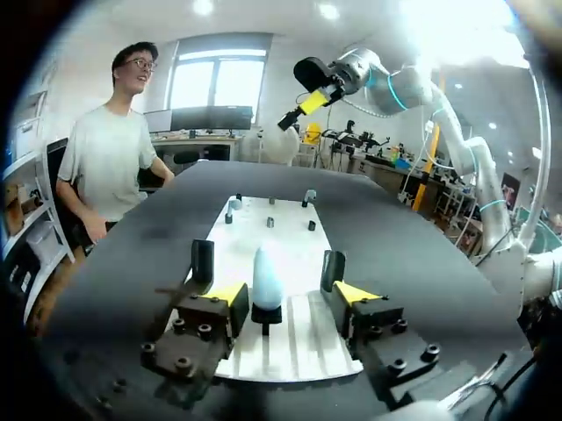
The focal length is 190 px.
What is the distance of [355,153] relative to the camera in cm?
177.1

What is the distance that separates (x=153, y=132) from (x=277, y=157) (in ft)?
6.48

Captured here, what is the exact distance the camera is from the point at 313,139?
6.890 feet

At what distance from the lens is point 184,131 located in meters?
1.95

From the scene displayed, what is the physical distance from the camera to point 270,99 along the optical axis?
2268 millimetres

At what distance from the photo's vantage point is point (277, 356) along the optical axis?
0.326 ft

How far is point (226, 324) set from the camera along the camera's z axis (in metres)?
0.07

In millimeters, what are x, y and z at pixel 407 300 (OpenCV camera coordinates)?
(131, 96, 159)

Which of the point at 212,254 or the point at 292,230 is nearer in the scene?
the point at 212,254

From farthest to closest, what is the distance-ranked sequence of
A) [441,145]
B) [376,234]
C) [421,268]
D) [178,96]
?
[178,96], [441,145], [376,234], [421,268]

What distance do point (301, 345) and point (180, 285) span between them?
0.12m

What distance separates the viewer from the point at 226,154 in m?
1.96

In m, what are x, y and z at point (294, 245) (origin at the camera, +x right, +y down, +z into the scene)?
(0.007, 0.038, 0.225)

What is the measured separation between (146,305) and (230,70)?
3.07 m

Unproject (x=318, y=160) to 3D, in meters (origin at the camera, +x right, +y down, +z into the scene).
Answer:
(0.387, -0.713, 2.365)

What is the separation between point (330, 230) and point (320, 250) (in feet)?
0.22

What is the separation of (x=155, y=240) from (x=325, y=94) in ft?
1.06

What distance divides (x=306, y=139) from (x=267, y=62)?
1.41m

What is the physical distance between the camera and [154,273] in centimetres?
15.0

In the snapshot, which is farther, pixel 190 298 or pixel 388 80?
pixel 388 80

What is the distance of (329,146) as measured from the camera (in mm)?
2243

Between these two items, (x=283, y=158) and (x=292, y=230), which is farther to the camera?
(x=283, y=158)

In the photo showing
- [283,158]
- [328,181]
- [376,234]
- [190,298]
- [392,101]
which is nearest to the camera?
[190,298]
